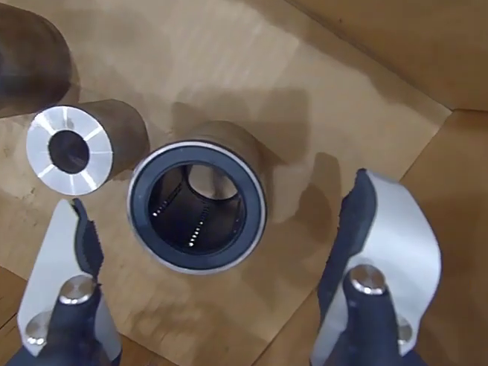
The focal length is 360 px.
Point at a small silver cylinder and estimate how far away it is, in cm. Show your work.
Pixel: (78, 146)
Opposite edges: (82, 104), (92, 191)
Apparent size = √((92 - 82)² + (191 - 104)²) = 88 px
True size ≈ 3.6 cm
Distance from the camera = focal length · true size / apparent size = 360 · 3.6 / 88 = 14.7 cm
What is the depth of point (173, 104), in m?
0.19
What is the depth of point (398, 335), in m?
0.07
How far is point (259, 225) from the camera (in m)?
0.13
